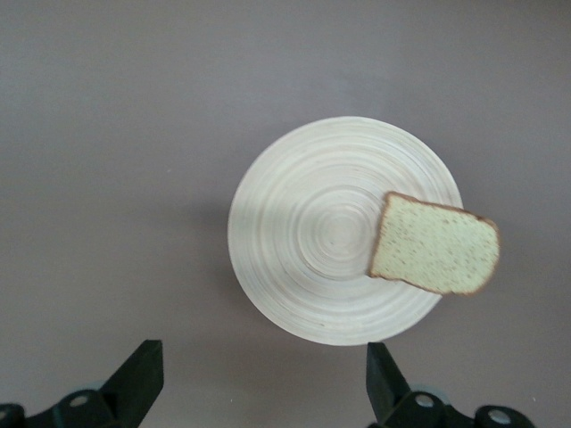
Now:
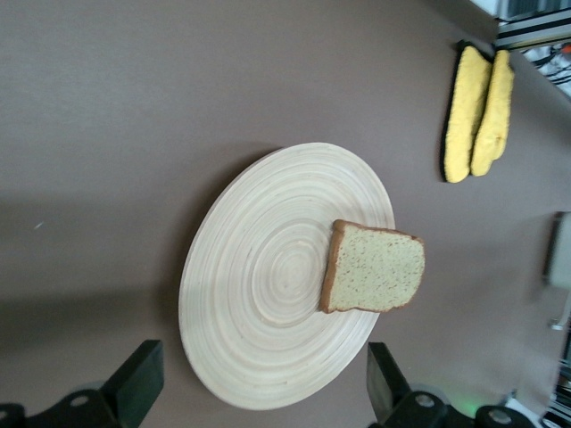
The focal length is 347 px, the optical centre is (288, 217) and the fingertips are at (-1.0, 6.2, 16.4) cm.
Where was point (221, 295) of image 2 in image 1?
[266, 234]
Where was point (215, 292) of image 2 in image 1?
[261, 230]
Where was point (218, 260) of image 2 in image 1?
[262, 206]
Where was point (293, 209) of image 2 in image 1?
[337, 175]
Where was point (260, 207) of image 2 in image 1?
[301, 170]
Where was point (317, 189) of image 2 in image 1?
[362, 160]
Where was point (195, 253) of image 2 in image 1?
[238, 195]
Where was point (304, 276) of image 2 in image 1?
[352, 239]
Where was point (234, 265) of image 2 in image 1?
[279, 213]
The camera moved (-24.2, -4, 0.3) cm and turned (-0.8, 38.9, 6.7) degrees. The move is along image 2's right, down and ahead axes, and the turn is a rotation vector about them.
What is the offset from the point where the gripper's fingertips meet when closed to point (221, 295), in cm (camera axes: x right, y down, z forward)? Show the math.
Same point in image 1: (266, 234)
Lens distortion: small
Without the rotation = (266, 234) rotated by (0.8, -38.9, -6.7) degrees = (-26, 255)
Shift in x = -26 - 221 = -247 px
Pixels from centre = -26 - 288 = -314 px
Depth = (focal length * move right - pixels from centre * move ahead) / shift = (347 * (-24.2) - (-314) * 0.3) / (-247) = (-8397.4 - (-94.2)) / (-247) = -8303.2 / (-247) = 33.6 cm
Right of the camera = (x - centre x) * depth / focal length = (221 - 288) * 33.6 / 347 = -6.5 cm
Down from the camera = (y - centre y) * depth / focal length = (295 - 217) * 33.6 / 347 = 7.6 cm
From the fingertips = (right, down, depth) - fingertips = (-6.5, 7.6, 33.6) - (-1.0, 6.2, 16.4) = (-5.5, 1.4, 17.2) cm
Is that point where the fingertips would close? no
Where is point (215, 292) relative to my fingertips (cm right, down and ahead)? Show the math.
Same point in image 1: (261, 230)
Lens distortion: small
Without the rotation = (261, 230) rotated by (0.8, -38.9, -6.7) degrees = (-36, 251)
Shift in x = -36 - 215 = -251 px
Pixels from centre = -36 - 288 = -324 px
Depth = (focal length * move right - pixels from centre * move ahead) / shift = (347 * (-24.2) - (-324) * 0.3) / (-251) = (-8397.4 - (-97.2)) / (-251) = -8300.2 / (-251) = 33.1 cm
Right of the camera = (x - centre x) * depth / focal length = (215 - 288) * 33.1 / 347 = -7.0 cm
Down from the camera = (y - centre y) * depth / focal length = (292 - 217) * 33.1 / 347 = 7.2 cm
From the fingertips = (right, down, depth) - fingertips = (-7.0, 7.2, 33.1) - (-1.0, 6.2, 16.4) = (-6.0, 1.0, 16.7) cm
Is that point where the fingertips would close? no
